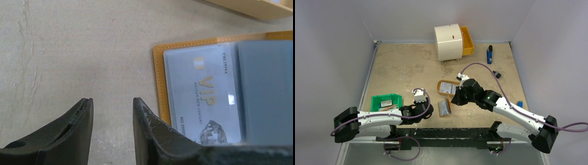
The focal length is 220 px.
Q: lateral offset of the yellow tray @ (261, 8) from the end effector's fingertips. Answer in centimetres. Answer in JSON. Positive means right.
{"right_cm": 14.3}
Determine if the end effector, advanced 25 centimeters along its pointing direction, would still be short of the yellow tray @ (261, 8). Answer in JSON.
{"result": false}
